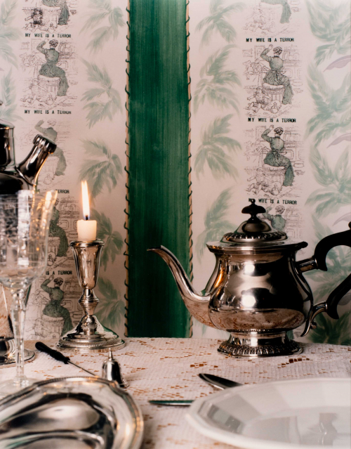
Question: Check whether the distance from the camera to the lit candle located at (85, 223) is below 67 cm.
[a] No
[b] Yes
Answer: a

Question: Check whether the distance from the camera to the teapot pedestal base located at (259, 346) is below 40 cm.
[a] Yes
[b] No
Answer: b

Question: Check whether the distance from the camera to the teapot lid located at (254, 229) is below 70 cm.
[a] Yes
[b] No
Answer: b

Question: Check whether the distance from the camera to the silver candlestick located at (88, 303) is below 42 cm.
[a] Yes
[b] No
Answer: b

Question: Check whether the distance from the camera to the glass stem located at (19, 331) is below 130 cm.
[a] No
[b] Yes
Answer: b

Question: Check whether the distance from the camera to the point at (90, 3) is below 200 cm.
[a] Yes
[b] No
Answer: a

